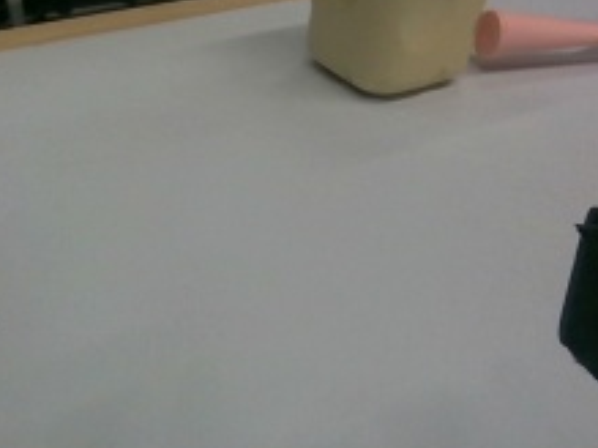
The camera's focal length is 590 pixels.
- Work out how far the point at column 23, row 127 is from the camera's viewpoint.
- 30.8 centimetres.
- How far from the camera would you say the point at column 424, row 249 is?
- It's 25.8 centimetres away.
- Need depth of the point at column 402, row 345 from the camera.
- Looks like 21.6 centimetres.
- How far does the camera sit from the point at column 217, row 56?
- 40.1 centimetres from the camera.
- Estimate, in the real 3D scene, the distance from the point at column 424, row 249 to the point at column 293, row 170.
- Roughly 7.6 centimetres in a straight line.
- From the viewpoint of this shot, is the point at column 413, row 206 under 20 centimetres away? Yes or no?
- No
